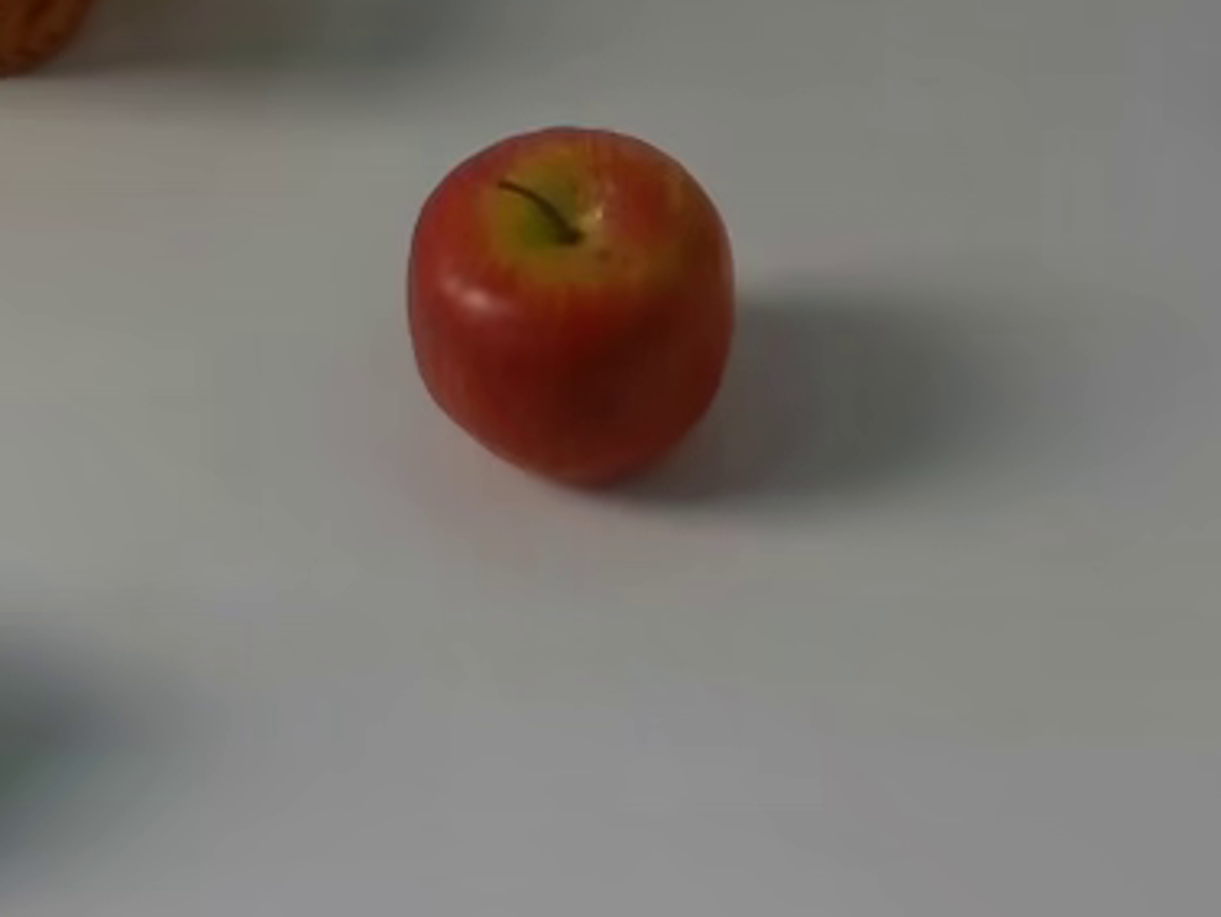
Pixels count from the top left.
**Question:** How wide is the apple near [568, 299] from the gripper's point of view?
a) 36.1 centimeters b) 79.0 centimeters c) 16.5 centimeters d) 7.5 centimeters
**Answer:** d)

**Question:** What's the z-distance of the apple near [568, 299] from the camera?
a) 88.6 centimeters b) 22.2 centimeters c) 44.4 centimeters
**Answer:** c)

